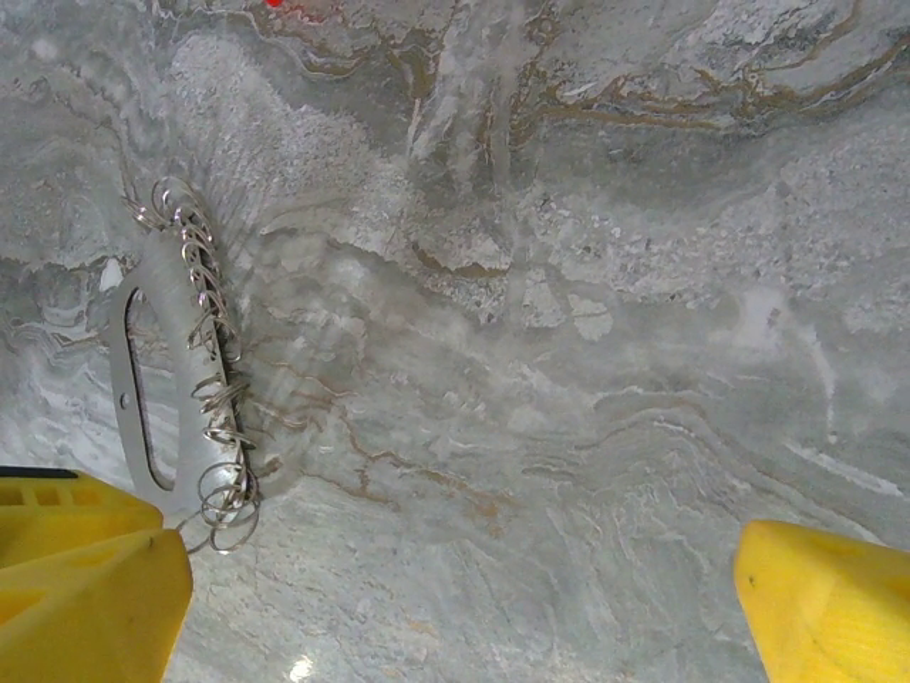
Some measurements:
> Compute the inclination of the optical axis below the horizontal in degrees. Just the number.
62
